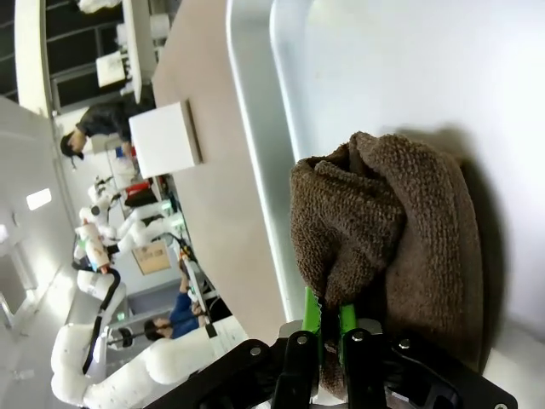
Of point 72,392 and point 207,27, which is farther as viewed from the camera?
point 72,392

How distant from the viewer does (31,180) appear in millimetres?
3310

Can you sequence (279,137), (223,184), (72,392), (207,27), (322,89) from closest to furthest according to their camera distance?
(322,89) → (279,137) → (207,27) → (223,184) → (72,392)

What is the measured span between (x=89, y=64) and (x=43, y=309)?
4084 mm

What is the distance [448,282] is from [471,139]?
0.157ft

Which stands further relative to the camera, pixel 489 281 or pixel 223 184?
pixel 223 184

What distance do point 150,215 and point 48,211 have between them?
2624 mm

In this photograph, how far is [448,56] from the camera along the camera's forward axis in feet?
0.272

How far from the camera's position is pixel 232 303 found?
0.584m

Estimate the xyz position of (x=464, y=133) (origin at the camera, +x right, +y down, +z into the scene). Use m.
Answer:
(0.067, -0.027, 0.088)

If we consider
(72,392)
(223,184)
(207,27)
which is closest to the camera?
(207,27)

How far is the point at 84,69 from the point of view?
4367mm

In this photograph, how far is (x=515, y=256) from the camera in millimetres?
80

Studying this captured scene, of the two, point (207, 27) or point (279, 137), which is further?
point (207, 27)

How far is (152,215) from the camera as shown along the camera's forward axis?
2.325m

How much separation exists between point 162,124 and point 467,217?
1.477 feet

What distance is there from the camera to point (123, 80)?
4140 millimetres

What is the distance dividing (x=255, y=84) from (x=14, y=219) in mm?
3686

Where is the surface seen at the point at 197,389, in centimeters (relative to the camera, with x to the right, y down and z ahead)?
(-2.0, 4.9, 7.6)

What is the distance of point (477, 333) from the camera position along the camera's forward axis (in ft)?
0.274

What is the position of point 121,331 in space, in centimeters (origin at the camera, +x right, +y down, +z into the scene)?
(-110.9, 88.6, 206.4)

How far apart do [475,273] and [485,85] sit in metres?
0.059

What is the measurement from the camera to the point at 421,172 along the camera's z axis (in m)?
0.084
